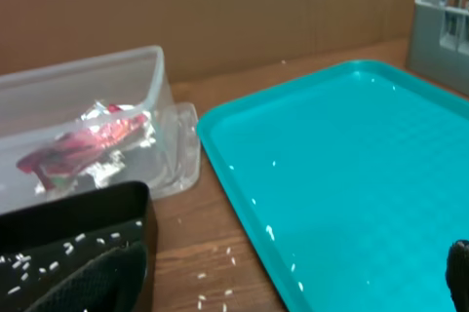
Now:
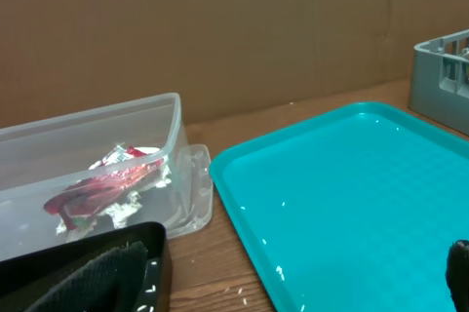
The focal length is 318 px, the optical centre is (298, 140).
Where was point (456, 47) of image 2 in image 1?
[459, 2]
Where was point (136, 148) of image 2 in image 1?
[118, 106]
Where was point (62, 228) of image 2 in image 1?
[41, 188]
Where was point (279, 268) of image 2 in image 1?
[269, 228]
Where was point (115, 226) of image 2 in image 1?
[97, 186]
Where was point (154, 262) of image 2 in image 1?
[139, 222]
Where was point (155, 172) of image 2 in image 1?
[138, 130]
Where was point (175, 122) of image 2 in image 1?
[157, 76]
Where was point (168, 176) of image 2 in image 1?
[152, 136]
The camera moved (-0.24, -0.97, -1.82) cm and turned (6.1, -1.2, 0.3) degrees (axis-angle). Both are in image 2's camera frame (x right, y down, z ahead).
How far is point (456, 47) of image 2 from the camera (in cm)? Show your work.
Match in image 1: (459, 2)
Lens distortion: small
With the camera's turn undone = (459, 2) rotated by (-6.1, 1.2, -0.3) degrees = (460, 39)
Shift in y = 39 - 47 = -8 px, too small to triangulate
Estimated depth ≈ 53.3 cm
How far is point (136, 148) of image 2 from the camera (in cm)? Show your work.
Match in image 1: (118, 106)
Lens distortion: small
With the camera's turn undone = (118, 106) rotated by (-6.1, 1.2, -0.3) degrees = (128, 141)
Shift in x = 128 - 136 = -8 px, too small to triangulate
Estimated depth ≈ 44.6 cm
